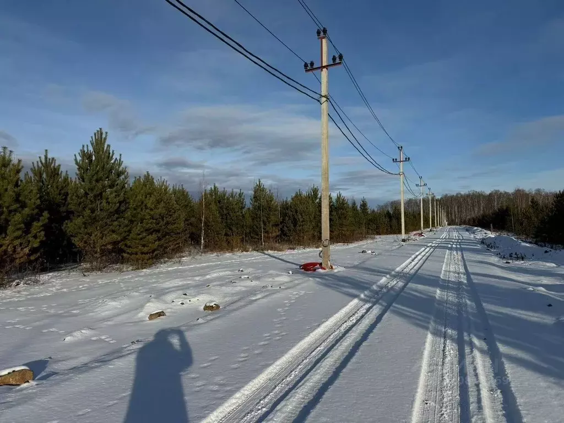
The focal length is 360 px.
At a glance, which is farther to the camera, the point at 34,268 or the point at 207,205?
the point at 207,205

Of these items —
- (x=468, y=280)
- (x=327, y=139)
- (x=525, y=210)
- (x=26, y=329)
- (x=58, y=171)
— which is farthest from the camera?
(x=525, y=210)

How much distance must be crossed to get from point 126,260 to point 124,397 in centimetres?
1458

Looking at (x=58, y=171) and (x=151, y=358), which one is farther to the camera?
(x=58, y=171)

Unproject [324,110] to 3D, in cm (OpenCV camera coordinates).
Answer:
(170, -399, 1411)

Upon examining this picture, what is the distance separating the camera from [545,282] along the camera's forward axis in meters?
10.0

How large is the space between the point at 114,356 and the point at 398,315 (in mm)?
4864

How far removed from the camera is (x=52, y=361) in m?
5.16

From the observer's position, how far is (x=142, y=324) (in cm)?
695

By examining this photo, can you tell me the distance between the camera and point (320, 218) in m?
34.4

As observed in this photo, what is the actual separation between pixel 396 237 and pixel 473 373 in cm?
4440

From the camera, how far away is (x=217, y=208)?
28.3 meters

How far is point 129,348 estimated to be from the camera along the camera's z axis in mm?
5477

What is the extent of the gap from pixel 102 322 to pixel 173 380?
391 cm

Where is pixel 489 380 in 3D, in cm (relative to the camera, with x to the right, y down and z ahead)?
(232, 188, 396)

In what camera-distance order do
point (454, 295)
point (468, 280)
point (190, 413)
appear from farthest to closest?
point (468, 280) > point (454, 295) > point (190, 413)

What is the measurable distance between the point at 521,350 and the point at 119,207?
15.8 metres

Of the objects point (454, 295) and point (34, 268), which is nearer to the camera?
point (454, 295)

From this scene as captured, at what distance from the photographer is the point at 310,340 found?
5383mm

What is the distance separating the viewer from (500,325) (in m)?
5.96

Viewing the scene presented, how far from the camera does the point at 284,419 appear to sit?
3275 mm

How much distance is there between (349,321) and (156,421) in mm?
3888

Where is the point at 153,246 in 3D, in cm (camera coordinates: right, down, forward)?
(-604, 164, 1667)
